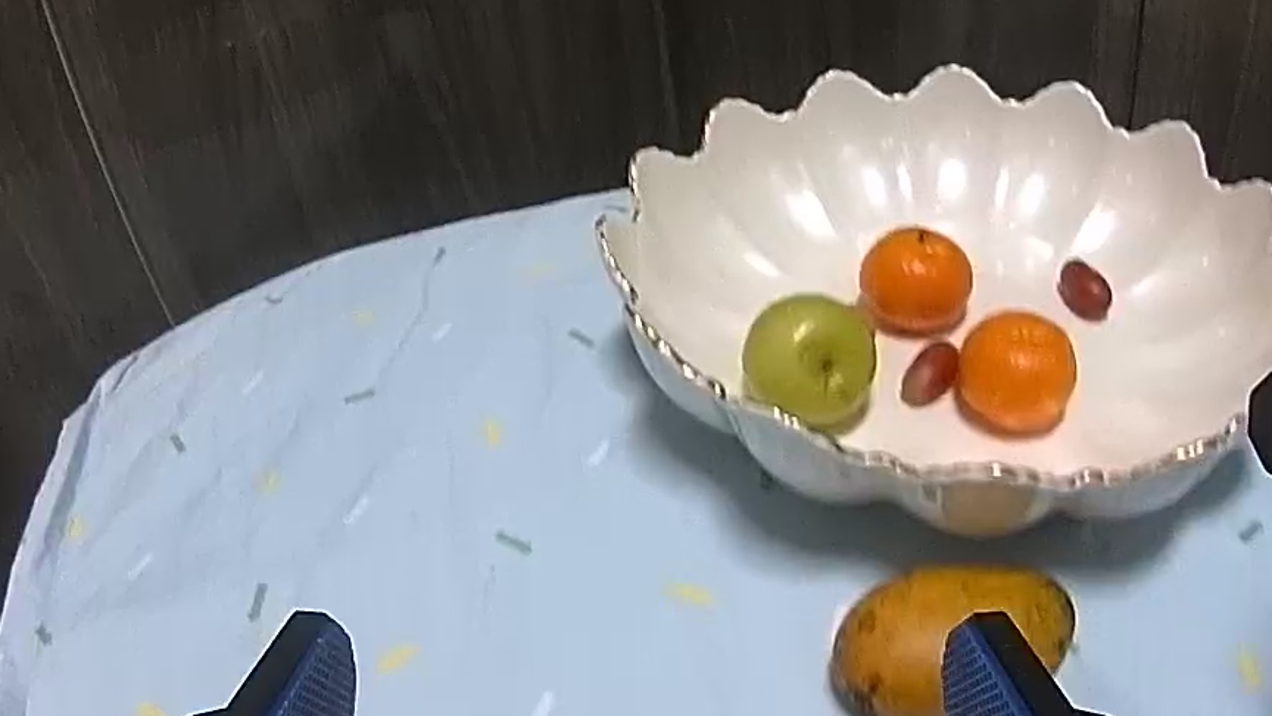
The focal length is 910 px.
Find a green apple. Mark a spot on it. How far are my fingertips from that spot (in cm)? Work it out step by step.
Where the fingertips would meet: pixel (646, 618), depth ≈ 13.1 cm
Green apple: pixel (810, 358), depth ≈ 31.0 cm
Forward = object depth - fingertip depth = 31.0 - 13.1 = 17.9 cm
Right of the fingertips ≈ 5.6 cm
Down from the fingertips ≈ -4.3 cm
Straight-line distance = sqrt(forward^2 + right^2 + down^2) = sqrt(17.9^2 + 5.6^2 + (-4.3)^2) = 19.2 cm
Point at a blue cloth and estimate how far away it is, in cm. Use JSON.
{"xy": [365, 503], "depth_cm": 33.9}
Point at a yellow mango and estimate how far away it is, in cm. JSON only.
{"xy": [910, 635], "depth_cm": 23.2}
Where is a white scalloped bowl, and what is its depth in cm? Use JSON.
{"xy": [1146, 208], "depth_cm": 37.3}
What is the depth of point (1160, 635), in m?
0.248
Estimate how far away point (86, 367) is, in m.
0.468
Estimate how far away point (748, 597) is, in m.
0.289
